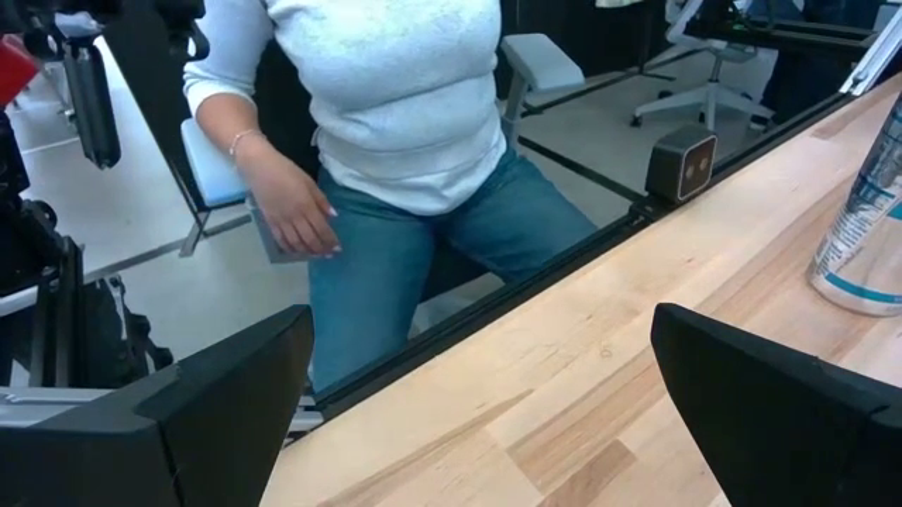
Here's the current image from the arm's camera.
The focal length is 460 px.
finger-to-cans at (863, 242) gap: 25.8 centimeters
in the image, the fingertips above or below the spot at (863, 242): below
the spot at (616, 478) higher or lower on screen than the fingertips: lower
